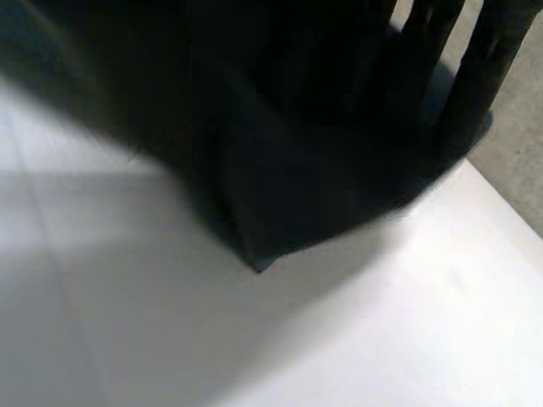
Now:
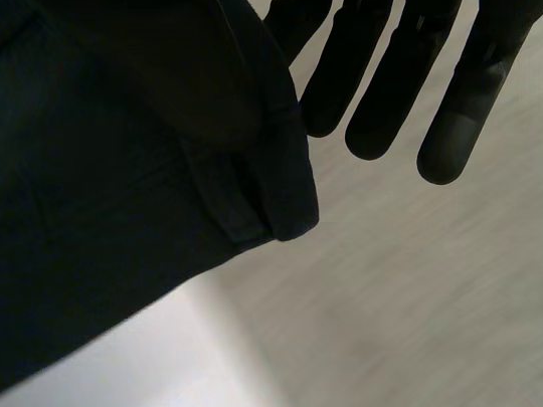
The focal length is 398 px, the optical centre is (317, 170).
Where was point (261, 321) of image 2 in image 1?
out of view
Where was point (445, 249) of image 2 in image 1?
out of view
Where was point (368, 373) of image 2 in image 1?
out of view
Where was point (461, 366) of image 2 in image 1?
out of view
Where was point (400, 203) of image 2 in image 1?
out of view
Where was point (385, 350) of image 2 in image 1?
out of view
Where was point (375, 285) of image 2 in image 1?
out of view
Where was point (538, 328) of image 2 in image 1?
out of view
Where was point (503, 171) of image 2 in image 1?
out of view
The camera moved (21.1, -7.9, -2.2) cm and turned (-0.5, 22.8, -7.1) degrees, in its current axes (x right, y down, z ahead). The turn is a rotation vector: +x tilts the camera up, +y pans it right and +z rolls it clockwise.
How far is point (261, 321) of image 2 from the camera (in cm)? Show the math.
In image 1: out of view, so can't triangulate
Estimated depth ≈ 58.8 cm
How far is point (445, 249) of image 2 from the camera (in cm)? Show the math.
In image 1: out of view, so can't triangulate
Estimated depth ≈ 53.0 cm
